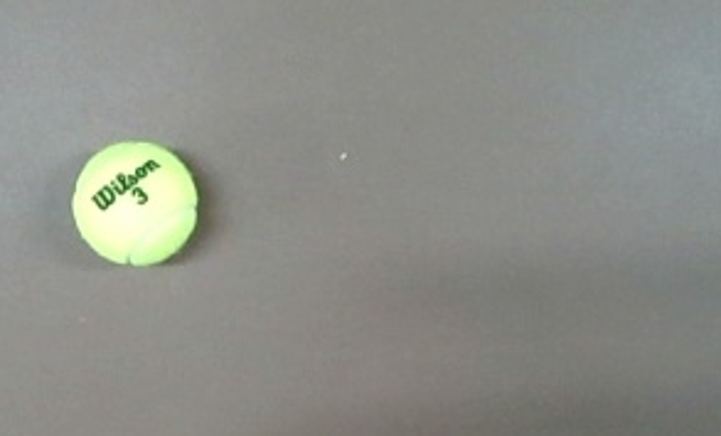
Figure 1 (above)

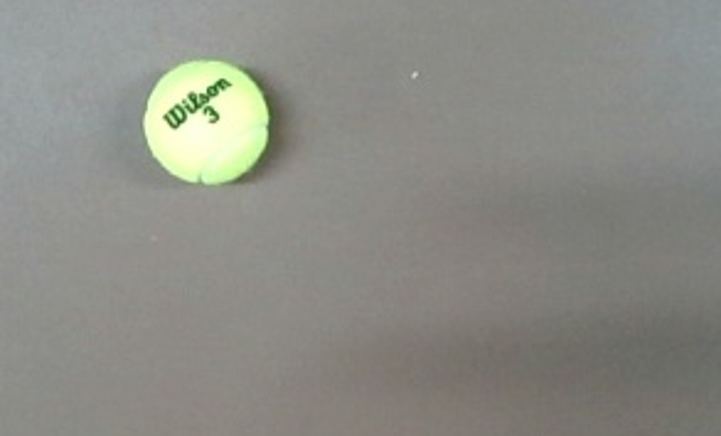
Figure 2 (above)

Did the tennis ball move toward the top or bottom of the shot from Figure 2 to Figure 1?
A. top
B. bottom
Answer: B
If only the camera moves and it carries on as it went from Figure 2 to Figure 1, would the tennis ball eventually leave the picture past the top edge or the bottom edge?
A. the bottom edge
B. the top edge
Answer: A
